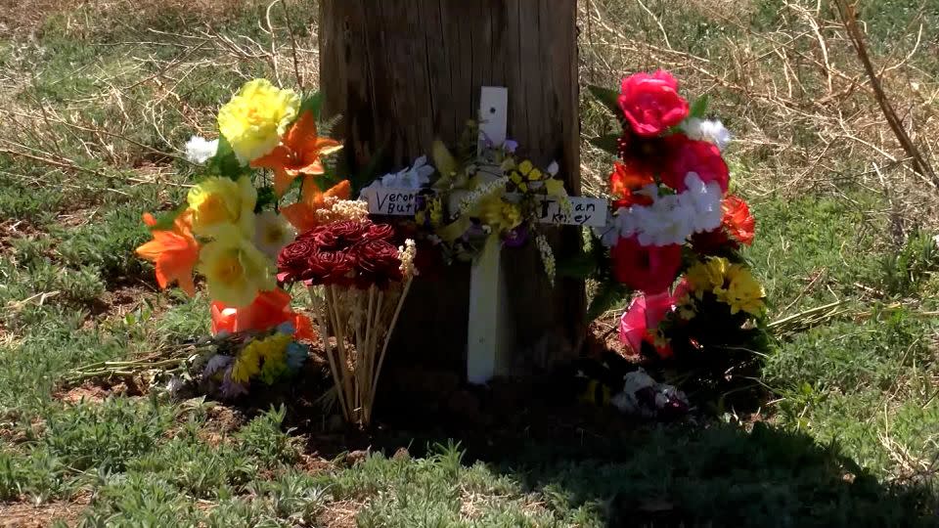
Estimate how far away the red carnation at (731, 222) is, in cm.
405.5
